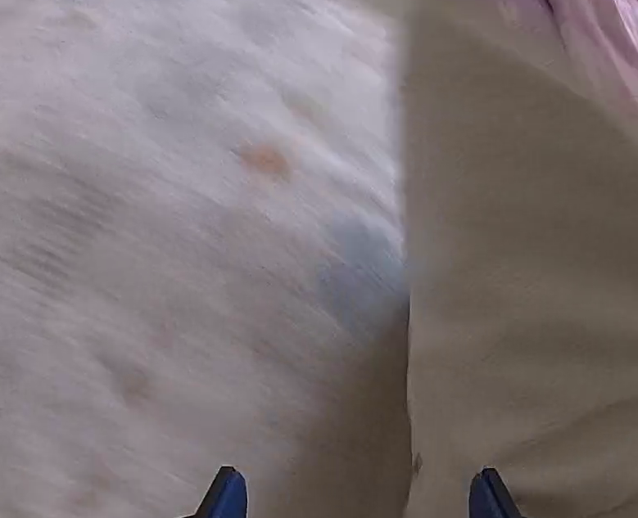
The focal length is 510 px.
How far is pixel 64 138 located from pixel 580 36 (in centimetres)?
55.2

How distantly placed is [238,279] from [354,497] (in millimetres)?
125

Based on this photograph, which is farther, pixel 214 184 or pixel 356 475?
pixel 214 184

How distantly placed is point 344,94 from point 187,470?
285mm

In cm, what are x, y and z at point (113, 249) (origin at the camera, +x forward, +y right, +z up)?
(24.6, -10.6, 0.8)

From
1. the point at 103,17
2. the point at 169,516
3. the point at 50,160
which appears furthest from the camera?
the point at 103,17

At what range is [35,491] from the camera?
0.173 metres

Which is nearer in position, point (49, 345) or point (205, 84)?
point (49, 345)

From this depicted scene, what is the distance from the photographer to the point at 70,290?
0.744 feet

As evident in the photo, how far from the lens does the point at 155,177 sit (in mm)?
278

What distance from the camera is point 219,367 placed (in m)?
0.232

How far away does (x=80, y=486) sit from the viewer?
0.594 feet

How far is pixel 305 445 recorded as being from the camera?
22.5 cm

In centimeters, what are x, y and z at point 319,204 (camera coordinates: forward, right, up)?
(30.4, 0.0, 3.3)

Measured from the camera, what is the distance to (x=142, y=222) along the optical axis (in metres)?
0.260

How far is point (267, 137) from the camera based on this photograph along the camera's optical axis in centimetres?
32.1

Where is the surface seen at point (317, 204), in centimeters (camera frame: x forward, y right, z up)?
(30.3, -0.1, 3.3)

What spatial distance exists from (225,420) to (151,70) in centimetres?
24.3

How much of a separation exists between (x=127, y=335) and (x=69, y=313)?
3.2 centimetres

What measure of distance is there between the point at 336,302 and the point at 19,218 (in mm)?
182

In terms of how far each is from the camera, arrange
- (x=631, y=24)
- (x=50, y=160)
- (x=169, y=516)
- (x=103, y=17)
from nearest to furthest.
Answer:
(x=169, y=516) → (x=50, y=160) → (x=103, y=17) → (x=631, y=24)

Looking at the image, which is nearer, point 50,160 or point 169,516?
point 169,516

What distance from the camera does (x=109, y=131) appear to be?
28.5 cm
